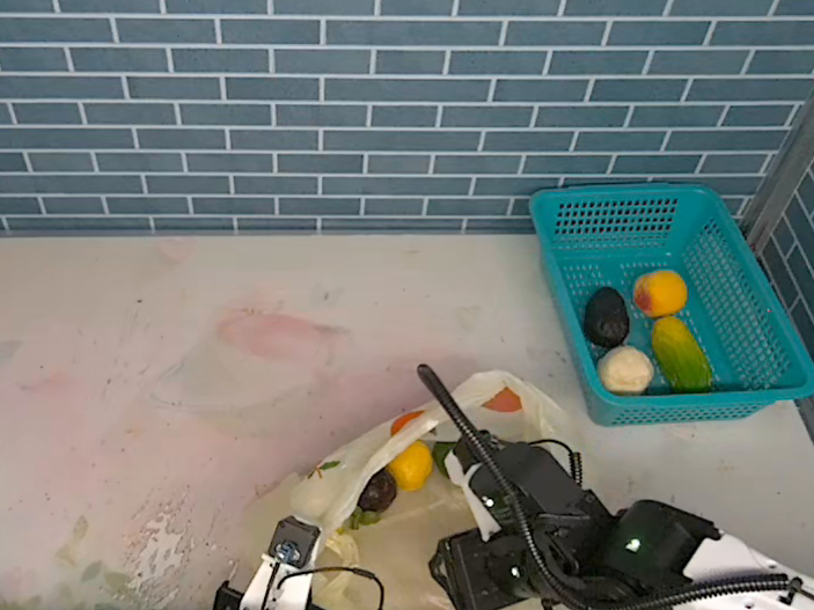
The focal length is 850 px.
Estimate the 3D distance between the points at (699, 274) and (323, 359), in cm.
53.0
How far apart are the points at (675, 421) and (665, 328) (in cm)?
13.4
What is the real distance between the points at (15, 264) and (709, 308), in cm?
96.5
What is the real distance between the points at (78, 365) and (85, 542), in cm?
24.9
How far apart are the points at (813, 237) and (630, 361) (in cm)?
35.0
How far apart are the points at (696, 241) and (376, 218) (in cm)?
44.5
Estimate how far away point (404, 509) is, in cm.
96.2
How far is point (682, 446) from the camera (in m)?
1.022
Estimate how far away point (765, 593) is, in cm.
52.2
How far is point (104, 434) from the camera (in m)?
1.037
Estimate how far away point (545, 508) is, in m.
0.616
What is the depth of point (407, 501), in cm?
95.3
